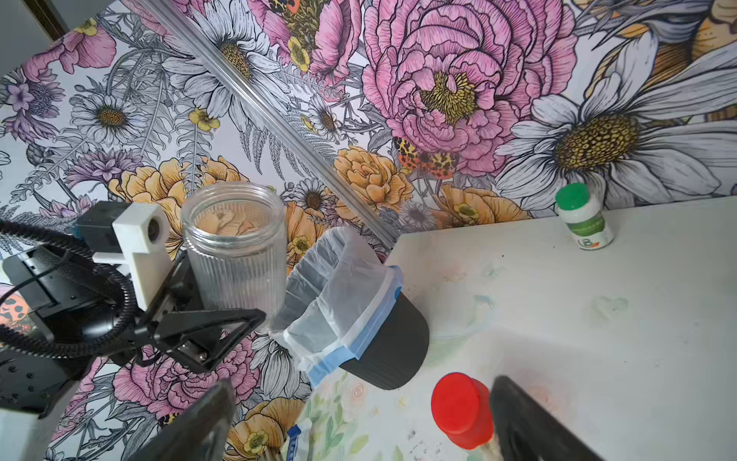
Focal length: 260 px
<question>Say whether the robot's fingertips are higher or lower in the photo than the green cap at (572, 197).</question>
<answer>In the photo, the robot's fingertips appear lower than the green cap at (572, 197).</answer>
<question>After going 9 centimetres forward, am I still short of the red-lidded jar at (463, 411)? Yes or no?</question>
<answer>yes</answer>
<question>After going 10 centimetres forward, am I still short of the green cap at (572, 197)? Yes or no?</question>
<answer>yes</answer>
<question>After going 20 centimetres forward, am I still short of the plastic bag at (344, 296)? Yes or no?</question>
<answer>yes</answer>
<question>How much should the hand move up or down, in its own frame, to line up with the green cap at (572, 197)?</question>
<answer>The up/down move of the end effector in its own frame that lines it up with the green cap at (572, 197) is 2.8 centimetres down.</answer>
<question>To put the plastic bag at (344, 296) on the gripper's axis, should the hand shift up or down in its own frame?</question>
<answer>In the gripper's frame, the vertical direction toward the plastic bag at (344, 296) is down.</answer>
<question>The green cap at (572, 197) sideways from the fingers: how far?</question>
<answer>30.8 centimetres right to line up with the green cap at (572, 197).</answer>
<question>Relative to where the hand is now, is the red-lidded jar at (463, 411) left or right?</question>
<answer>Right.</answer>
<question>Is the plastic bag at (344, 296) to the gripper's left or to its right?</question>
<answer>The plastic bag at (344, 296)? left.</answer>
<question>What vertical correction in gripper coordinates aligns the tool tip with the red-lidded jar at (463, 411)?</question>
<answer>For the arm to point straight at the red-lidded jar at (463, 411), its up/down shift in the tool frame is 20.2 centimetres down.</answer>
